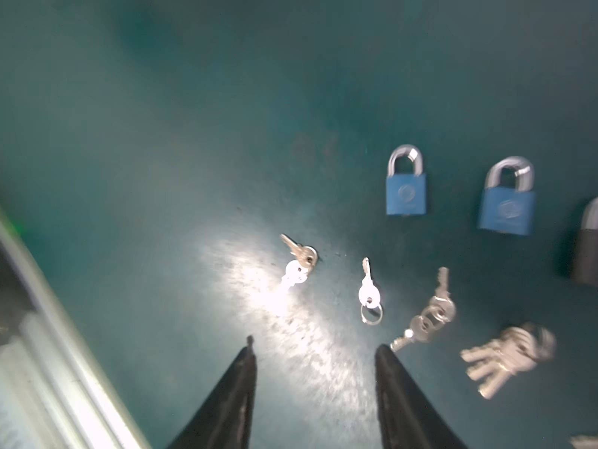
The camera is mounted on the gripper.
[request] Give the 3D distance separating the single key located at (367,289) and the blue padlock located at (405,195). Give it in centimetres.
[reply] About 6.5 cm.
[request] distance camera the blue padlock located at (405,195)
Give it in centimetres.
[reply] Roughly 15.8 cm from the viewpoint.
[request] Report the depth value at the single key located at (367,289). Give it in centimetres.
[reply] Somewhere near 17.3 cm.
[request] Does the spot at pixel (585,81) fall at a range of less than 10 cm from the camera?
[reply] no
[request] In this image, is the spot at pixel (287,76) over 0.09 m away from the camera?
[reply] yes
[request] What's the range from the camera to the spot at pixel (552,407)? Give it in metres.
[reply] I'd say 0.138 m.
